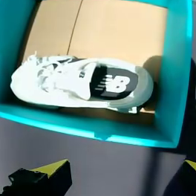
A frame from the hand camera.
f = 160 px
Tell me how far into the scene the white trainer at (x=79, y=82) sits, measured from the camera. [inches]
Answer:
8.8 inches
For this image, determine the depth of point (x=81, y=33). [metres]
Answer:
0.338 metres
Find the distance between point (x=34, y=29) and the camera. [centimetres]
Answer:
35.9 centimetres
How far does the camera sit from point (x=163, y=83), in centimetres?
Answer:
27.6 centimetres
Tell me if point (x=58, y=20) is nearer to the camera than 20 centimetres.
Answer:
No
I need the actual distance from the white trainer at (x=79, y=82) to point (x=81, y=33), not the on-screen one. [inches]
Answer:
6.7 inches
